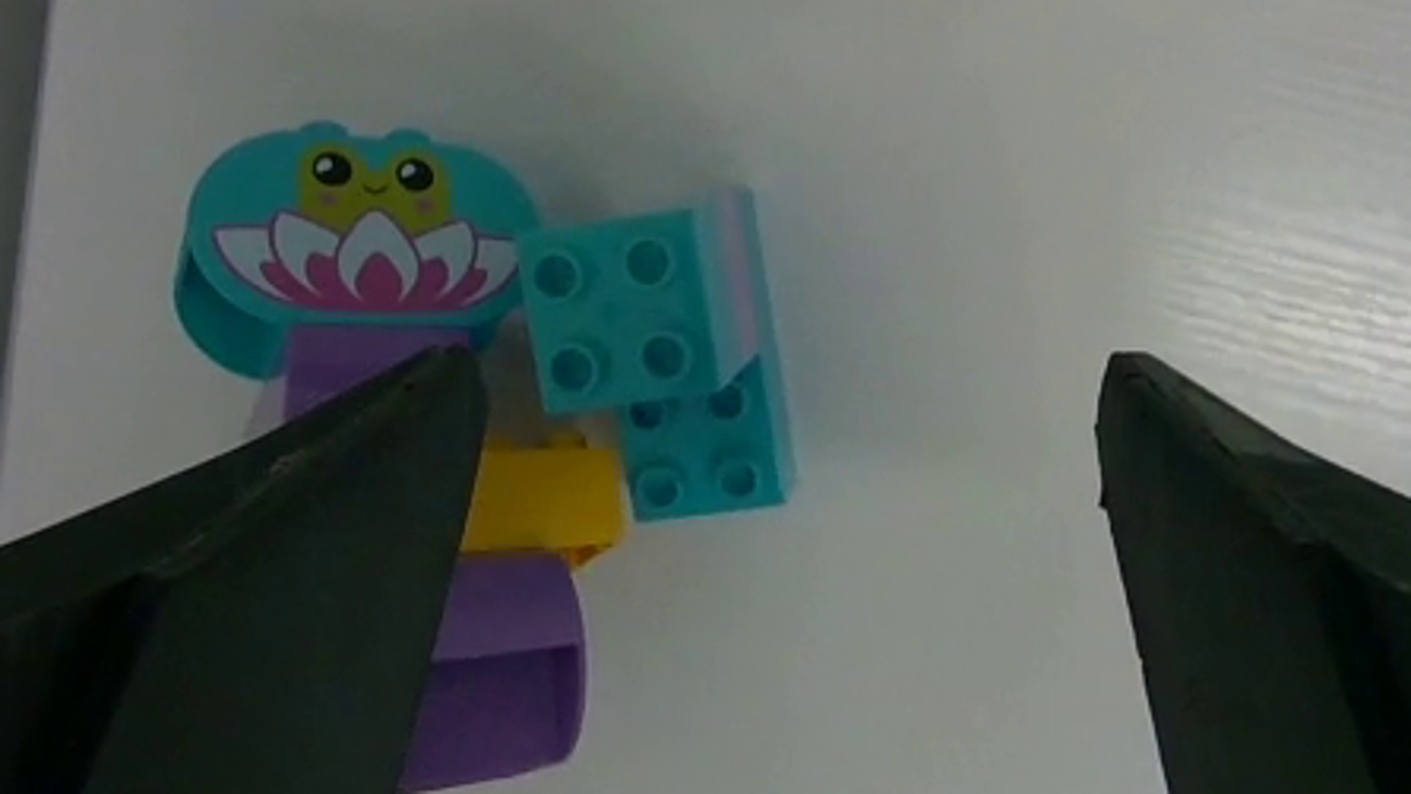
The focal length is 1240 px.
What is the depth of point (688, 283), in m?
0.200
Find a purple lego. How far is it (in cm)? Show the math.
Location: (501, 703)
Opposite edges: (493, 555), (493, 779)
Size in the image = 779 - 555 = 224 px
Physical size: about 3.7 cm
Distance from the camera = focal length * physical size / size in the image = 1240 * 3.7 / 224 = 20.5 cm
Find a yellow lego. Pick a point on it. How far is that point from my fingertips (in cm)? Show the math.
Where the fingertips would meet: pixel (782, 374), depth: about 14.9 cm
Yellow lego: pixel (552, 498), depth: about 22.8 cm
Ahead = object depth - fingertip depth = 22.8 - 14.9 = 7.9 cm
Right of the fingertips: about -4.6 cm
Down from the fingertips: about 3.2 cm
Distance = sqrt(ahead^2 + right^2 + down^2) = sqrt(7.9^2 + (-4.6)^2 + 3.2^2) = 9.7 cm
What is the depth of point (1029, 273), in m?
0.250
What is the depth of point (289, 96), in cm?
26.6
